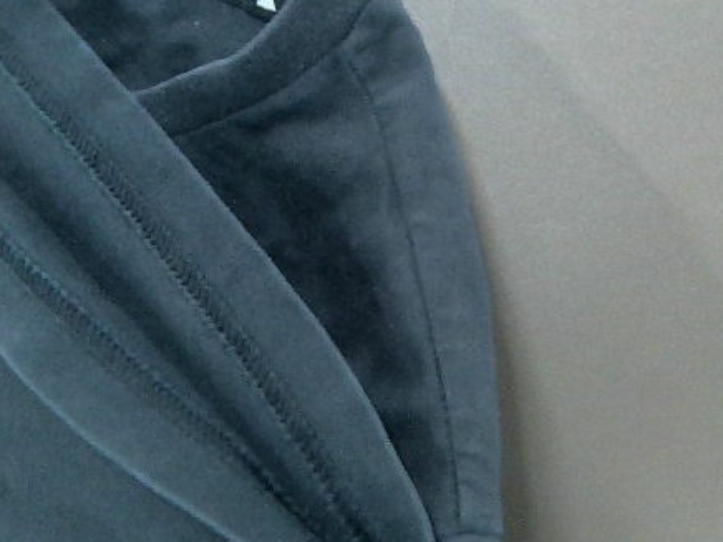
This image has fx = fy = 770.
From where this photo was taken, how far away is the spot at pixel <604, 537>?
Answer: 197 millimeters from the camera.
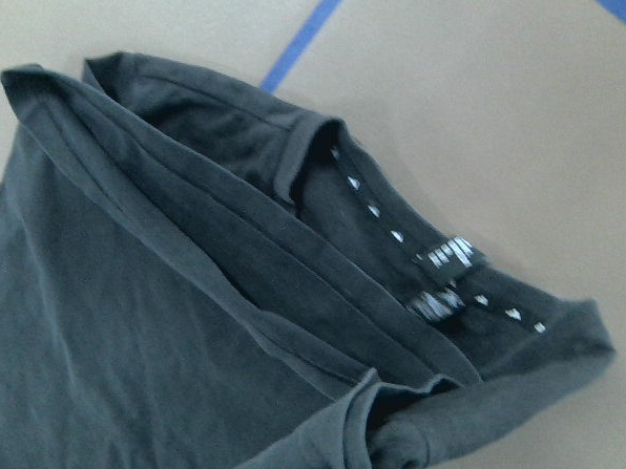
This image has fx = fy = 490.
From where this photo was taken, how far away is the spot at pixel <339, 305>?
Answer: 297 millimeters from the camera.
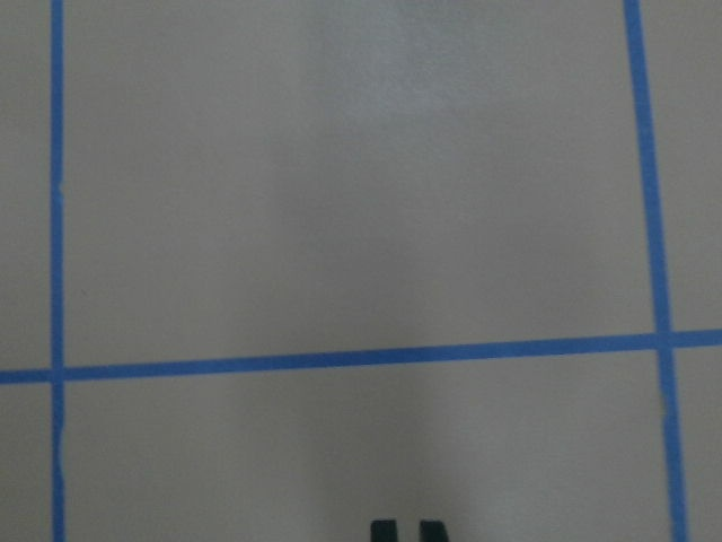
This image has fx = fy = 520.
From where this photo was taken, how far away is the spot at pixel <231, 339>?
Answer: 352 millimeters from the camera.
